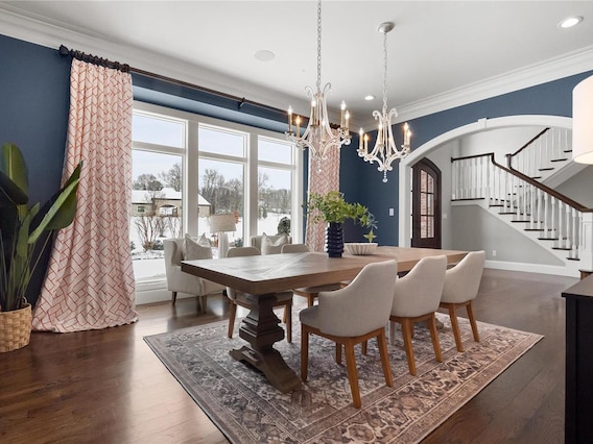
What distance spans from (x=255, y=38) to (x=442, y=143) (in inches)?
134

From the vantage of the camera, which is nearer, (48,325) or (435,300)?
(435,300)

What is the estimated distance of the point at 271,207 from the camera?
563 centimetres

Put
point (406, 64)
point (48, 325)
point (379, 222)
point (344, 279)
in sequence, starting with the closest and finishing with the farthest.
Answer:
point (344, 279) < point (48, 325) < point (406, 64) < point (379, 222)

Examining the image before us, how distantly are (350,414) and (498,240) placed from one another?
7.14 m

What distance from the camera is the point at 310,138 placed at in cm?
276

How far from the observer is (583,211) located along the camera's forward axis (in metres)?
5.47

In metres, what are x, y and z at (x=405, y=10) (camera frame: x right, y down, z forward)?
(1.03, -2.00, 3.04)

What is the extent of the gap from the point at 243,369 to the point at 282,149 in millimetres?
4224

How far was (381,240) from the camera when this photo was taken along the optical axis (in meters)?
6.14

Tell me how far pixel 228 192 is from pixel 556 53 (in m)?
4.69

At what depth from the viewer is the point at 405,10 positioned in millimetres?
3037

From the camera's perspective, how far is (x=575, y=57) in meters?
3.86

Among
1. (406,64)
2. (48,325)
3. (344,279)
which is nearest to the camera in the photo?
(344,279)

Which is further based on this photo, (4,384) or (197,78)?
(197,78)

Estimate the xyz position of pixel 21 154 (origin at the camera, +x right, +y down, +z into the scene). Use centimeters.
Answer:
(-251, -62, 294)

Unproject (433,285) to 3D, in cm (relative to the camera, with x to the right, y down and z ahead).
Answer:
(99, 45, 231)

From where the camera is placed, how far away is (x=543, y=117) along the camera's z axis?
416cm

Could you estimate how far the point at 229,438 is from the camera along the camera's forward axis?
1.60m

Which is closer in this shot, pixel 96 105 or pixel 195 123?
pixel 96 105

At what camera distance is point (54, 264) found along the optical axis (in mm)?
3231

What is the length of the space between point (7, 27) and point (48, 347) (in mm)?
3076

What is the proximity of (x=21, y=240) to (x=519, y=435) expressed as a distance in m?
3.80
